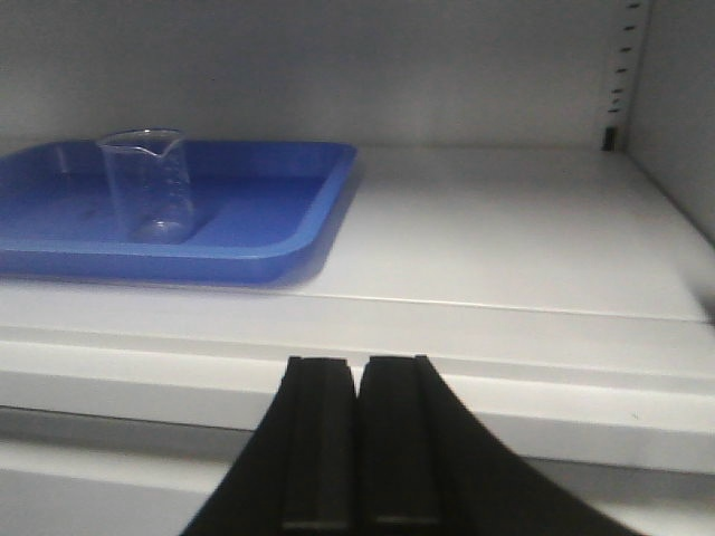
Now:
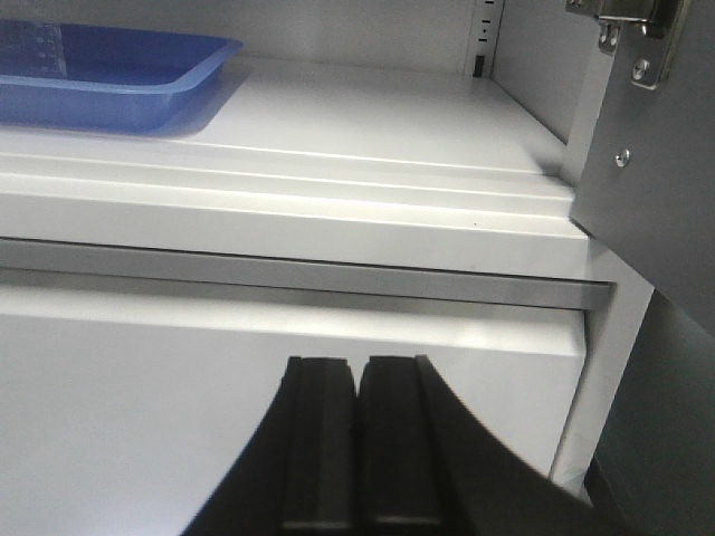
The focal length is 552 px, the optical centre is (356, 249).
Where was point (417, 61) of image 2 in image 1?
[538, 136]
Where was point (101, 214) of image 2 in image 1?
[225, 407]
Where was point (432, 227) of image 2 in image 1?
[582, 424]
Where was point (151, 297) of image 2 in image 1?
hidden
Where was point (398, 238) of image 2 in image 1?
[540, 434]
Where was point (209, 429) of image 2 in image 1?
out of view
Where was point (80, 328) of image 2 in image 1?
hidden
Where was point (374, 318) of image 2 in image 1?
hidden
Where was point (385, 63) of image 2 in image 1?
[503, 140]
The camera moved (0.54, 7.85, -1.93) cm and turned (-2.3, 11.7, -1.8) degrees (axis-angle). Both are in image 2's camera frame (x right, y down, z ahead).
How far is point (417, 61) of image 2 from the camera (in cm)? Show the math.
In image 1: (538, 136)
Lens distortion: small
With the camera's turn undone = (538, 136) rotated by (2.3, -11.7, 1.8) degrees = (424, 122)
Disparity in y = 122 - 61 = 61 px
Pixels from centre = 122 - 249 = -127 px
Depth = (focal length · move down - pixels from centre · move ahead) / disparity = (552 · 7.85 - (-127) · (-1.93)) / 61 = (4333.2 - 245.11) / 61 = 4088.09 / 61 = 67.0 cm
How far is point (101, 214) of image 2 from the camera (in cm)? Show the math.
In image 1: (225, 407)
Lens distortion: small
With the camera's turn undone = (225, 407) rotated by (2.3, -11.7, 1.8) degrees = (95, 388)
Disparity in y = 388 - 214 = 174 px
Pixels from centre = 388 - 249 = 139 px
Depth = (focal length · move down - pixels from centre · move ahead) / disparity = (552 · 7.85 - 139 · (-1.93)) / 174 = (4333.2 - (-268.27)) / 174 = 4601.47 / 174 = 26.4 cm
